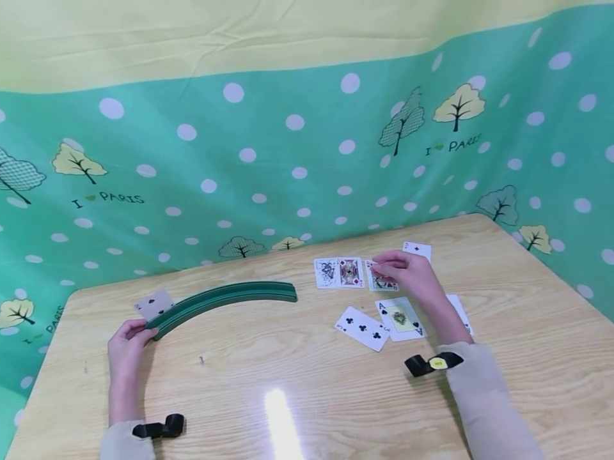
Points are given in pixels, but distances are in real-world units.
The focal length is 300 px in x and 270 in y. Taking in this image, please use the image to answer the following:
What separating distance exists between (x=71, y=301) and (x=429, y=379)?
727 millimetres

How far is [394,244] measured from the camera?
706mm

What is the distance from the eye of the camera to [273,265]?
0.672m

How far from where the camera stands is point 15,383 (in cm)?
54.3

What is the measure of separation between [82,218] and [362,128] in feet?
1.602

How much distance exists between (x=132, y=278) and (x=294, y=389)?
0.445 m

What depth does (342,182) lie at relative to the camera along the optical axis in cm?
54.6

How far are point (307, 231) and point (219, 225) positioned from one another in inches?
7.60

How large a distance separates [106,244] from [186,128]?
32.6cm

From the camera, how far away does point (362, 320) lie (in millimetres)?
565

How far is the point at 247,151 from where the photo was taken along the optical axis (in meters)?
0.456

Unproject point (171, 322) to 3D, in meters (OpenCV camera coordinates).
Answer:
(-0.256, 0.195, 0.538)

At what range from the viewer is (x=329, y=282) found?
0.629 meters

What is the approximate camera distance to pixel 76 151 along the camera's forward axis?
38.7 centimetres

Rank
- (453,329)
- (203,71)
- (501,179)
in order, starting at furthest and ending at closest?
(501,179), (453,329), (203,71)

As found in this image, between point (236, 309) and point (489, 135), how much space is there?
617mm

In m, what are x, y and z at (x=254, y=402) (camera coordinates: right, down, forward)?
(-0.082, 0.300, 0.459)

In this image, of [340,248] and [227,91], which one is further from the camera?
[340,248]

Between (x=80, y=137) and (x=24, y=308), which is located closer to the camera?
(x=80, y=137)

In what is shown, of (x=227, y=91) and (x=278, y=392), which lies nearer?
(x=227, y=91)

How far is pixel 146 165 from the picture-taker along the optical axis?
1.356ft

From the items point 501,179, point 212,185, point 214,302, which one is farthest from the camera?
point 501,179

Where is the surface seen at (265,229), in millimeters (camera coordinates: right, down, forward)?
(-86, -1, 606)
